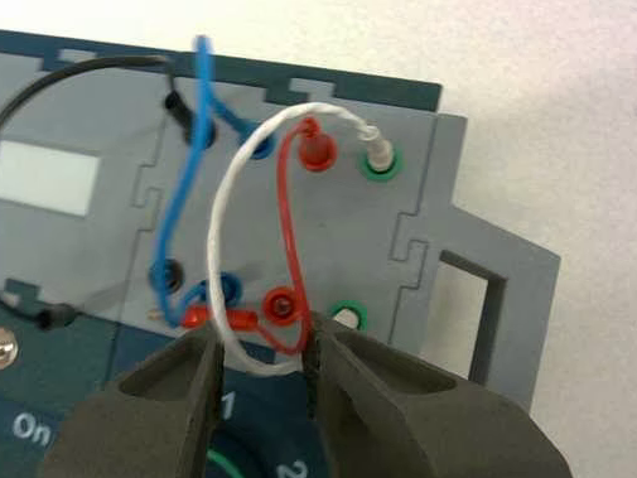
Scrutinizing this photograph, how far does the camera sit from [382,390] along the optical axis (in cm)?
9.1

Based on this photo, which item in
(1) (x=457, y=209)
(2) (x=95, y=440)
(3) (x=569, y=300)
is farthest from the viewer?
(3) (x=569, y=300)

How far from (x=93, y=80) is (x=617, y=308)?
10.01 inches

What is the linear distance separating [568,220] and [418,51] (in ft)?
0.362

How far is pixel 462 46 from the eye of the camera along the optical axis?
28.4 centimetres

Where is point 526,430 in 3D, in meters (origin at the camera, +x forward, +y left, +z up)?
(0.081, -0.029, -0.027)

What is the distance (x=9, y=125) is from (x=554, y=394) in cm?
27.3

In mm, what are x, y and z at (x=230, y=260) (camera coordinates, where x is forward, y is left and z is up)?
(197, 33, -8)

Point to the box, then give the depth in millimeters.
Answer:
(68, 191), 205 millimeters

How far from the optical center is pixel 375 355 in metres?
0.110

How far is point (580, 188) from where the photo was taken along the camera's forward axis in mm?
274

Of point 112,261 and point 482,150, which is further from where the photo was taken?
point 482,150

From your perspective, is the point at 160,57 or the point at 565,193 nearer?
the point at 160,57

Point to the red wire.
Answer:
[286,222]

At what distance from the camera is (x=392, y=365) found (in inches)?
4.12

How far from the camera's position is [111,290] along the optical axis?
20.0 cm

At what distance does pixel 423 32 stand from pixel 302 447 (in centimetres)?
21.2

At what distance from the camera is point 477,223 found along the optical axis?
192 mm

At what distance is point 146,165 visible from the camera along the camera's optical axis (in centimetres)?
20.3
